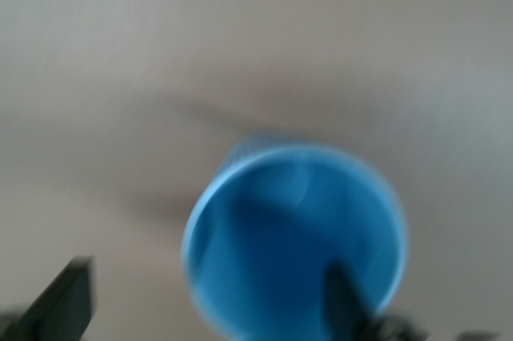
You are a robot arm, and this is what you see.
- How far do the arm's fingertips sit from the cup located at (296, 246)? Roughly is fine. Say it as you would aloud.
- eighty-one millimetres
